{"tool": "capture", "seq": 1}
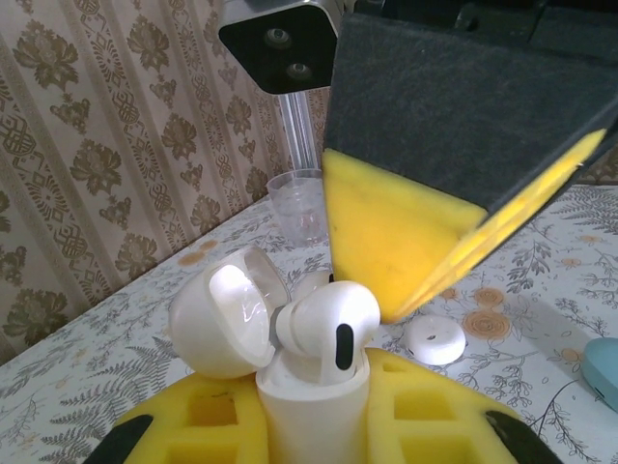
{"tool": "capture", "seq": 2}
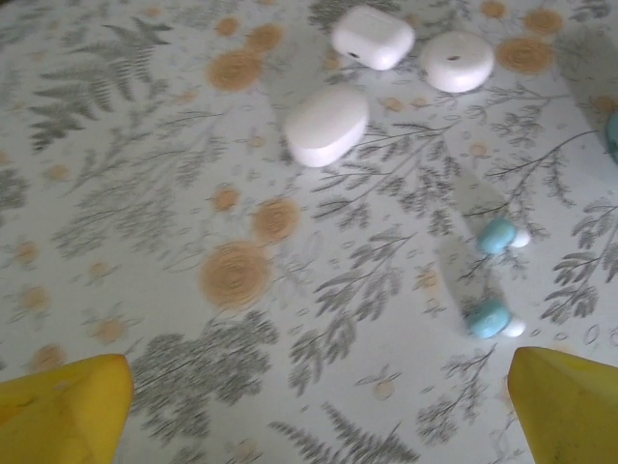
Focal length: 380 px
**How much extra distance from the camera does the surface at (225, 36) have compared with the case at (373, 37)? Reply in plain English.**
Roughly 5.0 cm.

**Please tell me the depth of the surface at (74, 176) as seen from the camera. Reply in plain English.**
The camera is 27.0 cm from the surface at (74, 176).

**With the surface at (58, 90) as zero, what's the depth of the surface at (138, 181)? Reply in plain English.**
That's about -5.0 cm.

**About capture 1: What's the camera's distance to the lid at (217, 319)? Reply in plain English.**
Looks like 6.0 cm.

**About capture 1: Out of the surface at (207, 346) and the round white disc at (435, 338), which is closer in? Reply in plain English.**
The surface at (207, 346) is closer.

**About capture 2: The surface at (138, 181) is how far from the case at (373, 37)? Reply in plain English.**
roughly 19.6 cm

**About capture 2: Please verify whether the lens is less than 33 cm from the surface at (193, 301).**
yes

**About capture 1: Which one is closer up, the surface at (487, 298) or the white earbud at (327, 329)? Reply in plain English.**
The white earbud at (327, 329), it seems.

